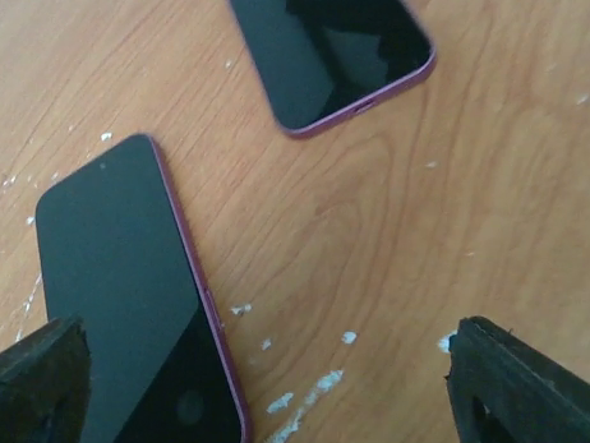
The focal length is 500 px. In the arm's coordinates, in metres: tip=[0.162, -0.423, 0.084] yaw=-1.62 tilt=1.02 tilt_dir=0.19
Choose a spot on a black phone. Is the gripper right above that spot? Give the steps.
Black phone: pixel (335, 41)
Where the gripper would land: (359, 395)
Error right in the picture ≈ 0.006 m (measured in the arm's xy plane; from this camera angle, the point appears left of the landing spot)
Error up in the picture ≈ 0.139 m
Picture right, in the arm's axes = (cos(yaw), sin(yaw)) = (cos(-1.62), sin(-1.62)) = (-0.049, -0.999)
Picture up, in the arm's axes = (-sin(yaw), cos(yaw)) = (0.999, -0.049)
Move = error right × picture right + error up × picture up = 0.006 × (-0.049, -0.999) + 0.139 × (0.999, -0.049) = (0.139, -0.013) m
Target = tip + move = (0.162, -0.423) + (0.139, -0.013) = (0.301, -0.436) m
Length of the move = √(0.139² + (-0.013)²) = 0.140 m
Lined up (within 0.02 m)? 0.140 ≥ 0.02, so no
